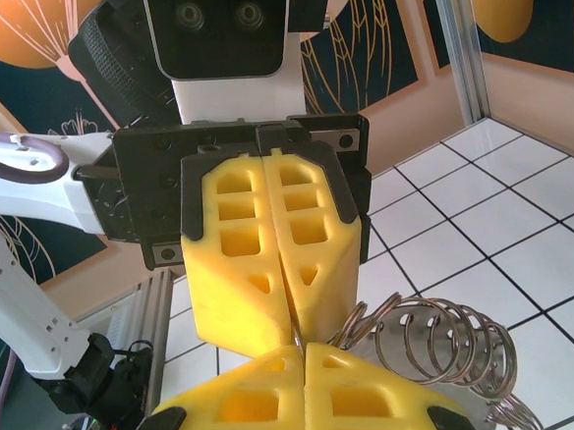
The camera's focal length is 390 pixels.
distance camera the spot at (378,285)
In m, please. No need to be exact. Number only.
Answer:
0.54
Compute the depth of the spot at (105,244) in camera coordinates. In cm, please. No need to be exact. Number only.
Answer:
79
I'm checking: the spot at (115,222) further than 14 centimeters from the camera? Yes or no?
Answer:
Yes
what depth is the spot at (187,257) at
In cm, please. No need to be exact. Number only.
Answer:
10
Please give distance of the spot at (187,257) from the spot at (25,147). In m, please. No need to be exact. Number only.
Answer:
0.24
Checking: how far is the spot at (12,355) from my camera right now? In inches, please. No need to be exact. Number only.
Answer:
18
